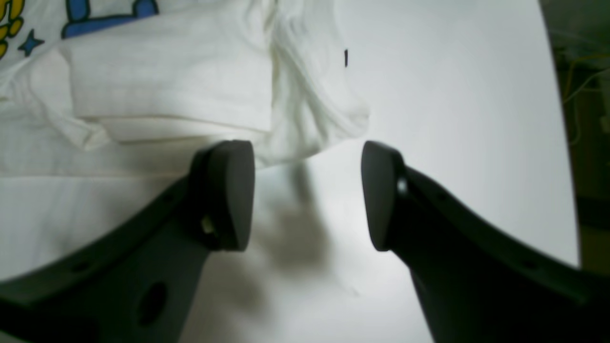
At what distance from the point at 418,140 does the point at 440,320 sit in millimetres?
146

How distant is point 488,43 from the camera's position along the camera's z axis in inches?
8.22

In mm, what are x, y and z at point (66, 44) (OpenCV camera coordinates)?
(-148, -79, 159)

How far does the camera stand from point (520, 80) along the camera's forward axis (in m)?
0.206

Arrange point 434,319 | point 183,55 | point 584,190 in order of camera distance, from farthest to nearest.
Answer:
1. point 584,190
2. point 183,55
3. point 434,319

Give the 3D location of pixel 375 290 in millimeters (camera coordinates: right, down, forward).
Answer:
(47, 80, 176)

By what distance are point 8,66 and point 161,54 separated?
0.413ft

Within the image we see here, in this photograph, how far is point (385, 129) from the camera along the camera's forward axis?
0.192 meters

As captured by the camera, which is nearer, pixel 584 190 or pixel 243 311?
pixel 243 311

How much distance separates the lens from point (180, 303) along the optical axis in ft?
0.256

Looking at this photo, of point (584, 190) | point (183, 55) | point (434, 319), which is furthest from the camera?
point (584, 190)

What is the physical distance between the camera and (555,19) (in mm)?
1027

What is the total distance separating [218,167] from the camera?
8.2 centimetres

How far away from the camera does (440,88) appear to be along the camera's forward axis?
20.0 cm

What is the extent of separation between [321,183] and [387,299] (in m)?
0.090

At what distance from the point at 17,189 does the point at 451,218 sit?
0.252 m

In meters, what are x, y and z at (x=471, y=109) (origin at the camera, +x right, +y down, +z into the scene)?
(0.127, -0.048, 0.199)

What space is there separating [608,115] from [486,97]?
1.541m

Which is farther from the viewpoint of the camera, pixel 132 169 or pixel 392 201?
pixel 132 169

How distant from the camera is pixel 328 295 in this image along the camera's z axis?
174 millimetres

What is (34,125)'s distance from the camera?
0.579ft

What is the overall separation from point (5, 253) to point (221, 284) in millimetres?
141
